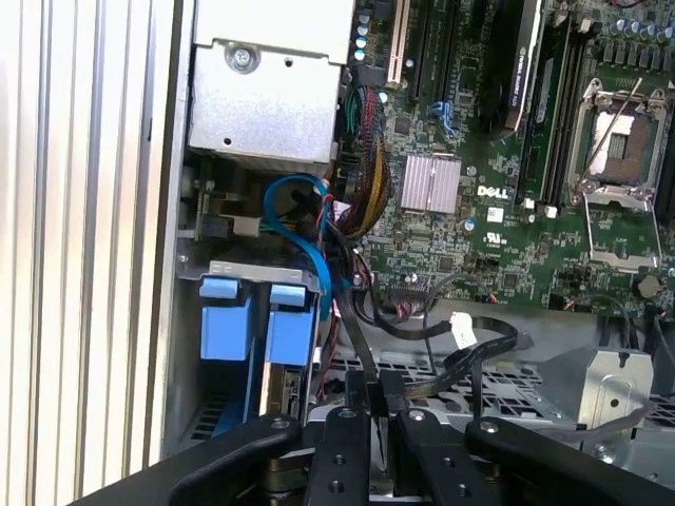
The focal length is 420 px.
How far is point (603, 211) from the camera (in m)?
0.348
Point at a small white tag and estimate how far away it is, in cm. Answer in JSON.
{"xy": [461, 328], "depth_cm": 23.6}
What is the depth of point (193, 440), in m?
0.246
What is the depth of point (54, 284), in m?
0.348
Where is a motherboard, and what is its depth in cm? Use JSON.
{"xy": [506, 211], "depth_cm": 34.1}
